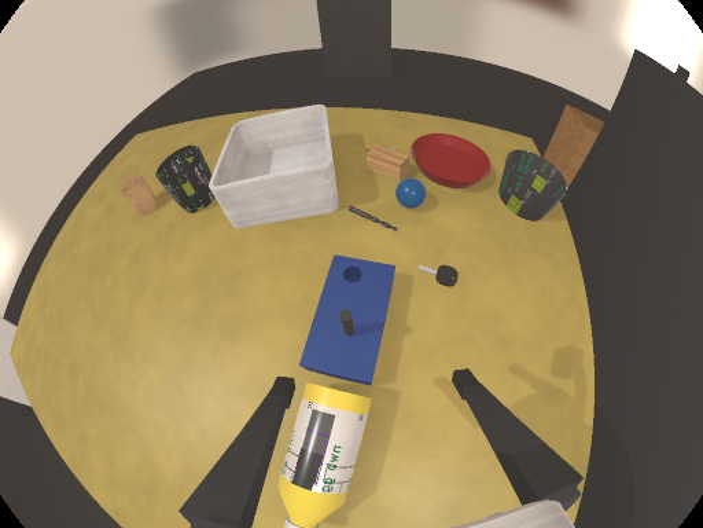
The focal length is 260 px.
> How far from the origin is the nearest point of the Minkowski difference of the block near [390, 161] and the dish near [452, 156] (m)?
0.008
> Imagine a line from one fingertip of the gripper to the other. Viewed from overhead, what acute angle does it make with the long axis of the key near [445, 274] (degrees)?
23
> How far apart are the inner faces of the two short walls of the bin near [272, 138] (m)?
0.176
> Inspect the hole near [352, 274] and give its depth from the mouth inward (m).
0.022
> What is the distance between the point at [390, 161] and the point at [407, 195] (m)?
0.077
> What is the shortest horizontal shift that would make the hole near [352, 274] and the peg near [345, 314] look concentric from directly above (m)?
0.061
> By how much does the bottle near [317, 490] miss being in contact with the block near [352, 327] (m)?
0.014
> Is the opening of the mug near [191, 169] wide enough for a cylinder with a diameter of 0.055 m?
Yes.
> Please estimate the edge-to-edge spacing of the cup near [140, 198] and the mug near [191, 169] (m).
0.048
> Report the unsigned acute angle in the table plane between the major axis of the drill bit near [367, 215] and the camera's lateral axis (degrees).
34
